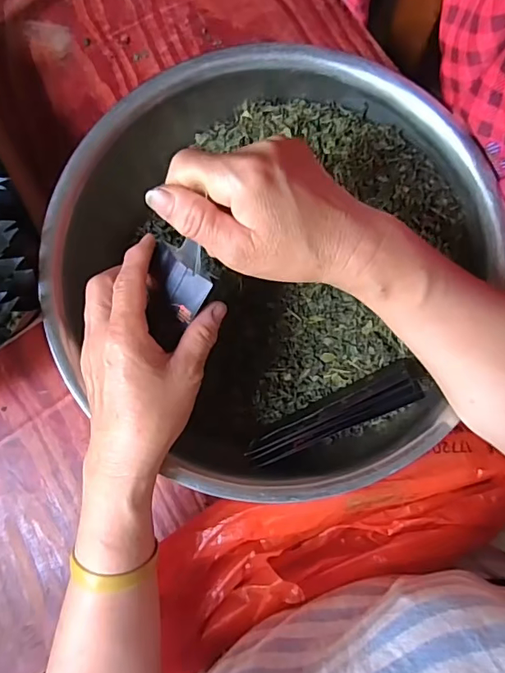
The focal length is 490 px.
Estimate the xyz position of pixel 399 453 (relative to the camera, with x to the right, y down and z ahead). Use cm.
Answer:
(9.9, 7.9, 34.0)

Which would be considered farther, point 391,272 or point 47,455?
point 47,455

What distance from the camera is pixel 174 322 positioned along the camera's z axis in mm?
332

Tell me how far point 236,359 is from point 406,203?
0.189m

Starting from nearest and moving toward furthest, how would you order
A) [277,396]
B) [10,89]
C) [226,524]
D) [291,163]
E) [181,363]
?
[291,163] → [181,363] → [226,524] → [277,396] → [10,89]

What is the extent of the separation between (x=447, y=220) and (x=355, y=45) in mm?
232

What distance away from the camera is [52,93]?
1.594ft

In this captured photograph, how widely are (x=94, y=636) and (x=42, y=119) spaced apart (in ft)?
1.527

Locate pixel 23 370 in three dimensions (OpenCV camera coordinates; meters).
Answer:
(-0.220, 0.032, 0.453)

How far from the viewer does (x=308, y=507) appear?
0.379 m

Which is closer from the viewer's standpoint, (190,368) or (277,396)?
(190,368)

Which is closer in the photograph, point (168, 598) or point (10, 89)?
point (168, 598)

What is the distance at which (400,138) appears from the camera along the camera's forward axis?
1.273ft

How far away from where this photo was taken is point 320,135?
397mm

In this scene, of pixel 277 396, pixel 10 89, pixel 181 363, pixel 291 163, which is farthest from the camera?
pixel 10 89

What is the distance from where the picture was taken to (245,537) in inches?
14.94

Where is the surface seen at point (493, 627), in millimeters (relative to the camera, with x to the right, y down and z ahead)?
(117, 143, 250)

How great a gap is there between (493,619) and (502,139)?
11.02 inches

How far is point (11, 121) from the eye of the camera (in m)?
0.481

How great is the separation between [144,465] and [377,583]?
8.12 inches

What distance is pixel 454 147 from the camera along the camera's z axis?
36.8 centimetres

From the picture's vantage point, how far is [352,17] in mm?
489

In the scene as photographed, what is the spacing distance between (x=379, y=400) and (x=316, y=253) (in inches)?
5.12
